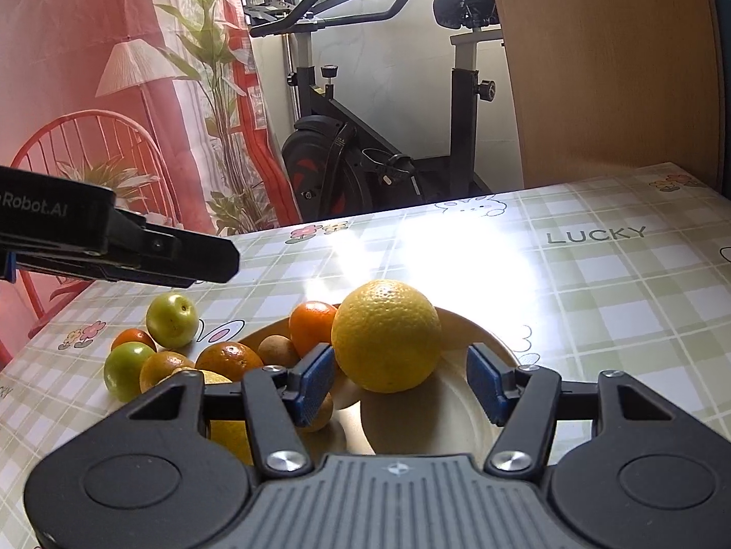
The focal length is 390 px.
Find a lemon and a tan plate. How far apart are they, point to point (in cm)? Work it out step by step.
Lemon: at (385, 326), depth ≈ 16.8 cm
Tan plate: at (439, 417), depth ≈ 17.2 cm
Offset in the image plane ≈ 5.2 cm
Depth offset = 17.2 - 16.8 = 0.4 cm
Total distance = √(offset in the image plane² + depth offset²) = √(5.2² + 0.4²) = 5.2 cm
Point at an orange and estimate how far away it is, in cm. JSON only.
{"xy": [133, 333], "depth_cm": 25.1}
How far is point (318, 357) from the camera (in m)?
0.114
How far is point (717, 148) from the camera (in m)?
0.357
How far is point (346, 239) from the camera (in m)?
0.406
